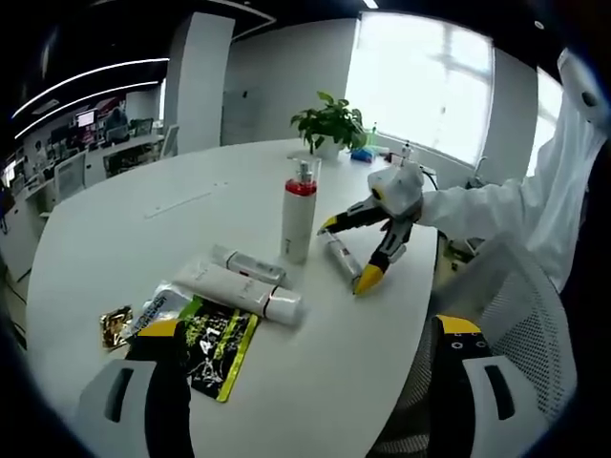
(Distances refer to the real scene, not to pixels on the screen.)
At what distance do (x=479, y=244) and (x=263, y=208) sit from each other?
1609mm

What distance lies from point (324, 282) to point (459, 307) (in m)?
0.22

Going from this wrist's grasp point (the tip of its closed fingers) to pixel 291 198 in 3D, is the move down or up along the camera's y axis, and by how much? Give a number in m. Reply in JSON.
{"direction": "up", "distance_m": 0.091}

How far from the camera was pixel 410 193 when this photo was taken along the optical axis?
0.836ft

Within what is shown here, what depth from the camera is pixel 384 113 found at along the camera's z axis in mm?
2035

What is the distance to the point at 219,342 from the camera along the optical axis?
0.622 feet

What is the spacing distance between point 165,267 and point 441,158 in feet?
8.14

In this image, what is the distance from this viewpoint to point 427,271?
343mm

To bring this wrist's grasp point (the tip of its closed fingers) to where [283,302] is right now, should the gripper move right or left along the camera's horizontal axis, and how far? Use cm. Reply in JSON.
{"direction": "left", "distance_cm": 2.8}

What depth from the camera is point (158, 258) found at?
0.28 meters

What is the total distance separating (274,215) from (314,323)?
27.8cm

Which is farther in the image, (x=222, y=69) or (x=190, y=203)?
(x=222, y=69)

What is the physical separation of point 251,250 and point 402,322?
27.0 centimetres

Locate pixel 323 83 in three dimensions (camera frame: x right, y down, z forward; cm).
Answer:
(18.8, -195.4, 219.8)

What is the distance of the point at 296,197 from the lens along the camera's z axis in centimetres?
26.9

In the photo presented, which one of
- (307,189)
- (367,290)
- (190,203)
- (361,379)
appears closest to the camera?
(361,379)

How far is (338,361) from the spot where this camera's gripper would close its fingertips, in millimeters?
128

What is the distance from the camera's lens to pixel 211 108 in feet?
7.65

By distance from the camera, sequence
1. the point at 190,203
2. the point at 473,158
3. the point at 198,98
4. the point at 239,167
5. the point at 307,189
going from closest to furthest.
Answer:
the point at 307,189 < the point at 190,203 < the point at 239,167 < the point at 473,158 < the point at 198,98

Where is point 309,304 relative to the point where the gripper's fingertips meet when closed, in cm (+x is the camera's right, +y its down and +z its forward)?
(0.3, 5.3, 13.7)

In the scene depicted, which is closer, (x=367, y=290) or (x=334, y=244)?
(x=367, y=290)

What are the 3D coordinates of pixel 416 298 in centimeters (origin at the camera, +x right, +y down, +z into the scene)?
(17.6, 11.4, 28.3)

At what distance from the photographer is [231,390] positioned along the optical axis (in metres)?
0.14

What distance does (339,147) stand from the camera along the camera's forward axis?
3.237 ft

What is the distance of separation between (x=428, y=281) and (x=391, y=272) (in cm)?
7.7

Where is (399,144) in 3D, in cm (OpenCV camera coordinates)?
(105.7, -98.6, 204.7)

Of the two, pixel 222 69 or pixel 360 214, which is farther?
pixel 222 69
